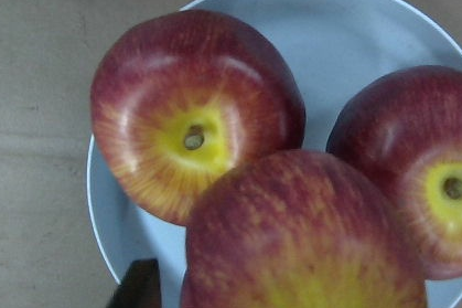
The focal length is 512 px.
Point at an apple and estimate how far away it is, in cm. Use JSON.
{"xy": [305, 260], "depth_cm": 11.7}
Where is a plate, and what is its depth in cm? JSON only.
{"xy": [362, 29], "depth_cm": 22.1}
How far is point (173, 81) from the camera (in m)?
0.164
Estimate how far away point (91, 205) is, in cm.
22.1
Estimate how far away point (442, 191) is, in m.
0.173
